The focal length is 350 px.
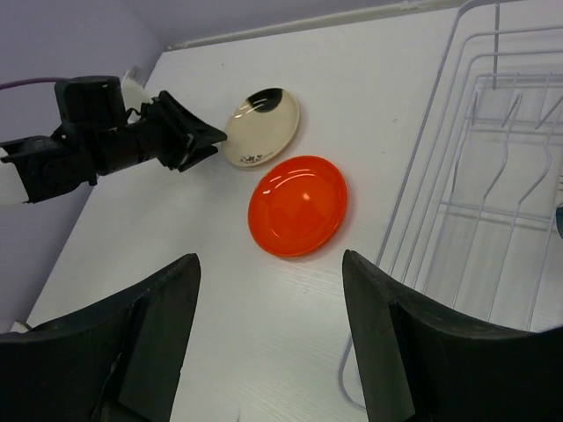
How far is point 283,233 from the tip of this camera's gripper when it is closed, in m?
0.334

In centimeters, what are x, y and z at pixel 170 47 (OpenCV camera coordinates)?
(-29.3, -42.9, 89.2)

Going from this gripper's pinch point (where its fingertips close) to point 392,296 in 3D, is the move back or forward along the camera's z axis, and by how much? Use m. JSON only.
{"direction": "back", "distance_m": 0.056}

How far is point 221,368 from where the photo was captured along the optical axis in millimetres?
457

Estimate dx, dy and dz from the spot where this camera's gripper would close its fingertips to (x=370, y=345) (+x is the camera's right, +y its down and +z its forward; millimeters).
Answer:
(31, 20, -46)

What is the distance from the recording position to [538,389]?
0.134 ft

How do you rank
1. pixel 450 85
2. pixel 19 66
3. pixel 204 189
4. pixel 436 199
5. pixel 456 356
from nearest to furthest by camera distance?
1. pixel 456 356
2. pixel 436 199
3. pixel 450 85
4. pixel 204 189
5. pixel 19 66

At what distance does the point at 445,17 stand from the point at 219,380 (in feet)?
1.954

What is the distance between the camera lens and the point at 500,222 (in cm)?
36.2

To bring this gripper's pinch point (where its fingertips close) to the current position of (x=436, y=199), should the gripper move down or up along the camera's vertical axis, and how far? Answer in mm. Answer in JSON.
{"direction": "up", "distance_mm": 36}

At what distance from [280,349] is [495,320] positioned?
23.9 cm

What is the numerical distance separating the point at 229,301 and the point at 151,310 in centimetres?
41.2

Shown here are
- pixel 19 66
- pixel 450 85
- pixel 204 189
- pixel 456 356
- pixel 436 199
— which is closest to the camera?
pixel 456 356

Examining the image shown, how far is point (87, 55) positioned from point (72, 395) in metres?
0.886

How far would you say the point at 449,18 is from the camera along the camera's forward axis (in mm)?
492

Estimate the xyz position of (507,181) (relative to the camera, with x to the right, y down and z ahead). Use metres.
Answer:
(0.243, -0.035, 0.374)

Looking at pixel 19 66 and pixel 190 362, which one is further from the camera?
pixel 19 66

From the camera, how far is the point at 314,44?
23.99 inches

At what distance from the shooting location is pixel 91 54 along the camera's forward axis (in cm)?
76.3

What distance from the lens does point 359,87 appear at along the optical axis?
0.523 m

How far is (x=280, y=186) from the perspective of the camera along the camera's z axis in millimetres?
518

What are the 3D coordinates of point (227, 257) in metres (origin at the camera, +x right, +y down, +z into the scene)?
(-0.084, 0.065, 0.522)

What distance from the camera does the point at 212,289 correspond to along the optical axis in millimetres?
513

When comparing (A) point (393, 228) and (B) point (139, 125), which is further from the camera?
(B) point (139, 125)

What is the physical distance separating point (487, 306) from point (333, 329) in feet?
0.535

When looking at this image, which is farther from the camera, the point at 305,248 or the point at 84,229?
the point at 84,229

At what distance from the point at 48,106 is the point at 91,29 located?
0.648 ft
